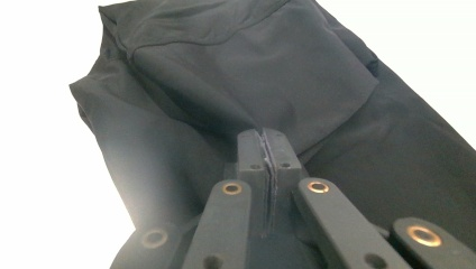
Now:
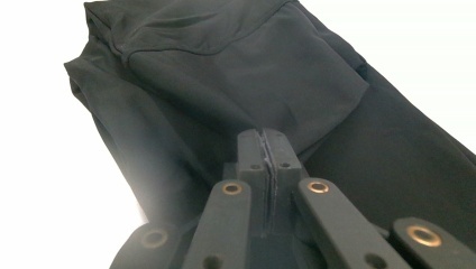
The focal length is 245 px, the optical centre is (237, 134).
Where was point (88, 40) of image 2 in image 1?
[99, 55]
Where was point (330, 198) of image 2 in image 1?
on the gripper
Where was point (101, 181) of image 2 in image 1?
[107, 229]
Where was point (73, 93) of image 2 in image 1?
[80, 118]
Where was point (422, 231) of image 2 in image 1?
on the gripper
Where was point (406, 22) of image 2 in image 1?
[459, 45]
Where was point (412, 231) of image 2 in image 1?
on the gripper
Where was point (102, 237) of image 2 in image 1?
out of view
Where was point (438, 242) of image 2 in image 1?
on the gripper
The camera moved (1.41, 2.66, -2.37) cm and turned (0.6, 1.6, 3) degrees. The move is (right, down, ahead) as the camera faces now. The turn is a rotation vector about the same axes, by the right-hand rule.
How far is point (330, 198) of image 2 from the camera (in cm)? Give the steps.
In image 1: it moves with the camera, so can't triangulate
Estimated depth: about 6.5 cm
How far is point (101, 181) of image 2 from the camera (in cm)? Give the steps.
In image 1: (107, 229)
Lens distortion: small
Without the rotation = (107, 229) rotated by (-0.6, -1.6, -3) degrees = (103, 240)
Shift in y = 240 - 181 = 59 px
Pixels from centre = 240 - 134 = 106 px
Depth = (focal length * move down - pixels from centre * move ahead) / shift = (245 * 2.66 - 106 * (-2.37)) / 59 = (651.7 - (-251.22)) / 59 = 902.92 / 59 = 15.3 cm
